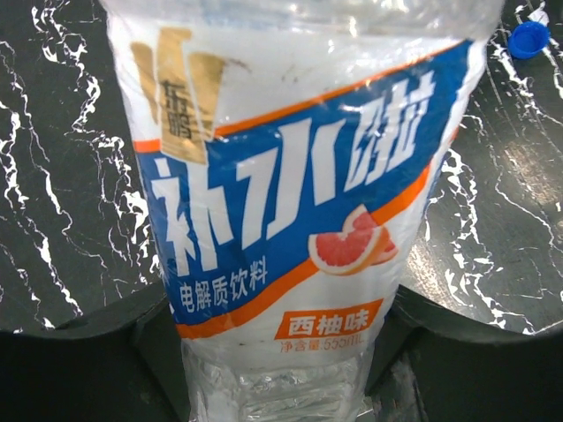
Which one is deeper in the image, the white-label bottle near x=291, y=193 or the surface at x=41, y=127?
surface at x=41, y=127
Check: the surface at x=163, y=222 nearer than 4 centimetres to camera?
Nope
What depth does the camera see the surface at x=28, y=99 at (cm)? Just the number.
41.0
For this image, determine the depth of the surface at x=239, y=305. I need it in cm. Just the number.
6.8
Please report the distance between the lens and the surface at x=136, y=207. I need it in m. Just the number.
0.377
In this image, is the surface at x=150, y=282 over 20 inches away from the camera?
Nope
